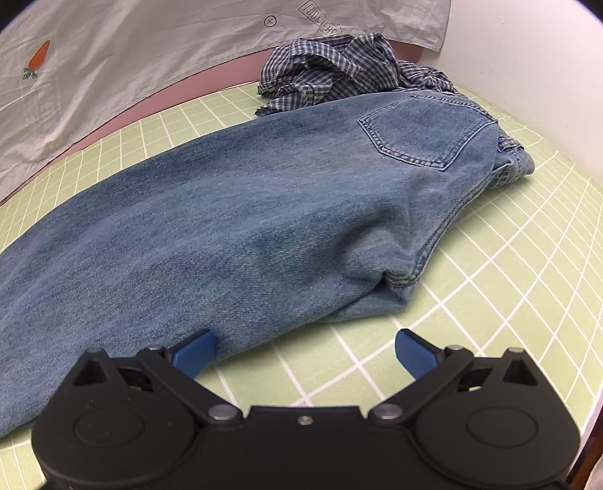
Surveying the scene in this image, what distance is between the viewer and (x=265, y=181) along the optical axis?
0.777ft

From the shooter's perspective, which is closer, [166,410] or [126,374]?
[166,410]

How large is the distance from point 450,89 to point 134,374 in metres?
0.569

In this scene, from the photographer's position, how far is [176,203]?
214mm

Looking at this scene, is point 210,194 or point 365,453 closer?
point 365,453

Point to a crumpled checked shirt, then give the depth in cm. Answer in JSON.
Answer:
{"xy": [339, 72], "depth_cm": 34.7}

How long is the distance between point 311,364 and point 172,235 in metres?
0.132

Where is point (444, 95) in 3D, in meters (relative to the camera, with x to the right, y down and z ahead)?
(0.183, -0.221, 0.293)

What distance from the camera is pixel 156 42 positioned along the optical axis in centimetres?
32.0

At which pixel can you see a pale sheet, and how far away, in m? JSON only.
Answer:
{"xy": [132, 64], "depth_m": 0.323}

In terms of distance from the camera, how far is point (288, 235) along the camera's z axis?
16.0cm

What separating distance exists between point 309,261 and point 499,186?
24.7 cm

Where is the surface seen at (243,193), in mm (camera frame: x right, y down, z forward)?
(-51, -55, 217)

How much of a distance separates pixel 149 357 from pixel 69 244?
21.9 centimetres

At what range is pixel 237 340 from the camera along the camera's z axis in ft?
0.482

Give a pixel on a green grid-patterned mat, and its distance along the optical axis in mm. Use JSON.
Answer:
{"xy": [509, 287], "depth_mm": 193}

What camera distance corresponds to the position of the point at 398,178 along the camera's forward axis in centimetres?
19.6

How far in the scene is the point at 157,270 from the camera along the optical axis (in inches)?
6.47

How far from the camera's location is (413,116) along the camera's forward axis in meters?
0.287

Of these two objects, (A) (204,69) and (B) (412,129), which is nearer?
(B) (412,129)
